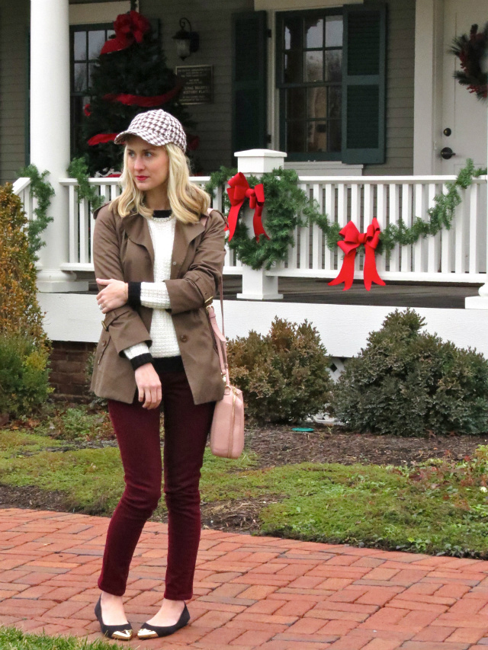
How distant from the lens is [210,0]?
2028 cm

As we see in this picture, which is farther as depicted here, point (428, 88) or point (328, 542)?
point (428, 88)

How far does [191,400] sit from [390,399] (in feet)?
19.7

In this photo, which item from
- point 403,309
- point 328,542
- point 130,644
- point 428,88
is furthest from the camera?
point 428,88

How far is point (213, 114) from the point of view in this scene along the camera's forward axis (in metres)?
20.6

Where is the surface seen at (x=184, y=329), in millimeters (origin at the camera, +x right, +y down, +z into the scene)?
(-213, 16, 6257)

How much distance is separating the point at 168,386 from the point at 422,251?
7560mm

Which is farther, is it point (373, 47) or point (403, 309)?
point (373, 47)

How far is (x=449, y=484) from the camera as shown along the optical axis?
30.9 feet

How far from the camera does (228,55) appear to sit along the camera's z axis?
20311mm

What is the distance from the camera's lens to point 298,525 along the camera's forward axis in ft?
28.3

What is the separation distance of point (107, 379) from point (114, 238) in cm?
53

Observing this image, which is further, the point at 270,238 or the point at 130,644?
the point at 270,238

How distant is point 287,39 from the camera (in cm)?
1979

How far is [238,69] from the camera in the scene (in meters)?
19.9

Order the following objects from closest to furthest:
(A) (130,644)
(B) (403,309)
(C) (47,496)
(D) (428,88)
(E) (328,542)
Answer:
1. (A) (130,644)
2. (E) (328,542)
3. (C) (47,496)
4. (B) (403,309)
5. (D) (428,88)

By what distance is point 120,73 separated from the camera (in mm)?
19074

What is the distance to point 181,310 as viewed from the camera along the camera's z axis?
6177mm

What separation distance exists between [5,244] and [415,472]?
505cm

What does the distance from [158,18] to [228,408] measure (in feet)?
48.8

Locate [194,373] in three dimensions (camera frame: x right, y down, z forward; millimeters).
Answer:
(-174, 172, 6143)

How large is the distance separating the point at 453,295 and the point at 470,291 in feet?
2.14

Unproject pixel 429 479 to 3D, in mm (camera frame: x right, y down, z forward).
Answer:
(1019, 850, 9544)
